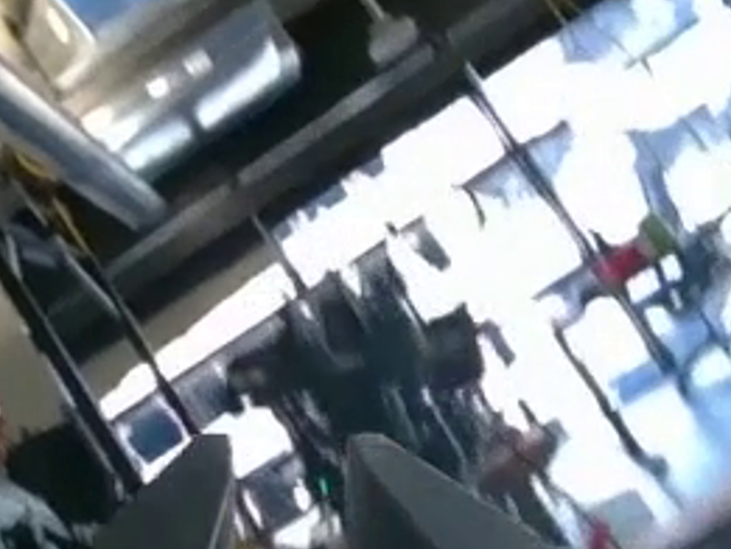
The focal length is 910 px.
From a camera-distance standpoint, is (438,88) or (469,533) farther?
(438,88)

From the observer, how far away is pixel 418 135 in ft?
14.628

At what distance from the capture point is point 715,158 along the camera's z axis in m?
4.388

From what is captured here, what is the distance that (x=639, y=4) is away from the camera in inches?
175.35

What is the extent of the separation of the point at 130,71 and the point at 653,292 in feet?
8.226

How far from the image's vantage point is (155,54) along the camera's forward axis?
3.917m

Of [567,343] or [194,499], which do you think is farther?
[567,343]

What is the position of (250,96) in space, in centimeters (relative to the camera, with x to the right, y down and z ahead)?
(-56.0, -84.5, 438.1)

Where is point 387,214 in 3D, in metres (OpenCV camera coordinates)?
(0.087, -0.280, 4.424)

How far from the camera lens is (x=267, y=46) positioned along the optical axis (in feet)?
13.571

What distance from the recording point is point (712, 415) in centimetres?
381.2

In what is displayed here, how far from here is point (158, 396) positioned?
395.9 cm

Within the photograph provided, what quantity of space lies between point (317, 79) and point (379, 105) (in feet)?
1.056

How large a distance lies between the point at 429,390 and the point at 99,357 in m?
3.328

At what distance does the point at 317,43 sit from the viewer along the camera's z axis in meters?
4.492

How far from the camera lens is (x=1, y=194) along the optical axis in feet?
13.313

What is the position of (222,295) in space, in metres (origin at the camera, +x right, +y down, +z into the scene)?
(-0.698, 0.102, 4.372)

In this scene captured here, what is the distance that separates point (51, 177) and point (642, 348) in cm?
273.7

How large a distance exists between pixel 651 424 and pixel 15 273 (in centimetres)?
270.7

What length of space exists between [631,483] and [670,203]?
1366 mm

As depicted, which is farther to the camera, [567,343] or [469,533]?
[567,343]
